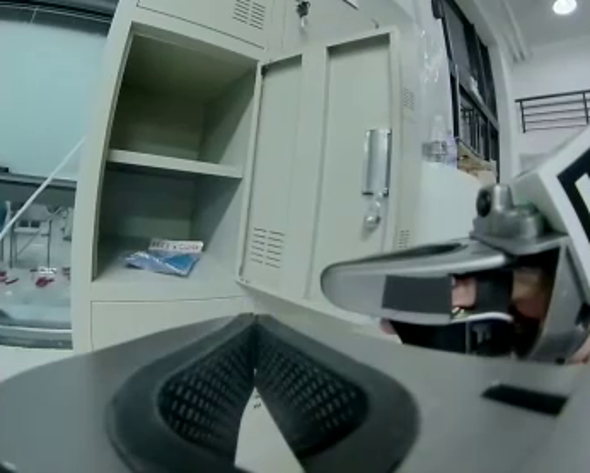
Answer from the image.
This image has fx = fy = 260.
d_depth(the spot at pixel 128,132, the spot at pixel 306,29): 5.8 inches.
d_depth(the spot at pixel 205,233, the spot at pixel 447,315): 21.5 inches.
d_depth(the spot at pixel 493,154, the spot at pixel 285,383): 152.8 inches.
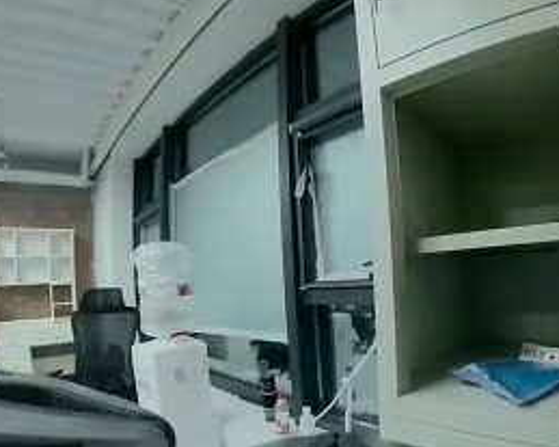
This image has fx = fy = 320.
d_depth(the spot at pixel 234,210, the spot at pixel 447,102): 66.9 inches.
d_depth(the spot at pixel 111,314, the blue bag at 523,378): 73.3 inches.
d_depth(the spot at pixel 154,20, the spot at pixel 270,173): 12.3 inches.
